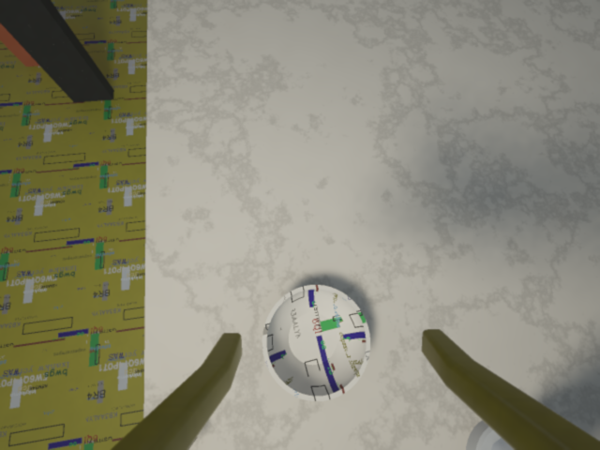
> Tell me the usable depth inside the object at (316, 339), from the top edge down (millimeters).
about 40 millimetres
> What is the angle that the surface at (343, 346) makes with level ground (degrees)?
about 45°
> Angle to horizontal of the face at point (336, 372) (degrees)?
about 52°
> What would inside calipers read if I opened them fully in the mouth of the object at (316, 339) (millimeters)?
about 110 millimetres
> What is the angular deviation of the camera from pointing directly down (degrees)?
about 18°
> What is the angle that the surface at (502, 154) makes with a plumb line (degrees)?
about 90°
